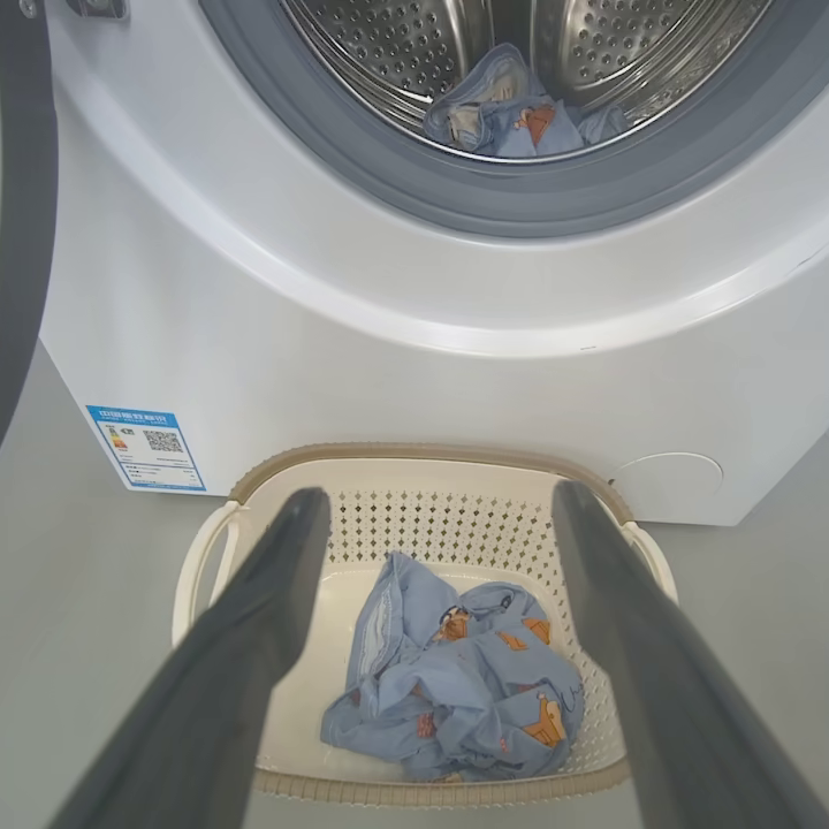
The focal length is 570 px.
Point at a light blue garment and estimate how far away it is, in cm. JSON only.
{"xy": [479, 717], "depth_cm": 34.4}
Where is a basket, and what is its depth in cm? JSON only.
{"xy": [433, 502], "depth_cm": 45.7}
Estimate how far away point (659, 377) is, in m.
0.394
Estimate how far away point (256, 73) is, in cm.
27.0
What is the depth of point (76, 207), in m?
0.298
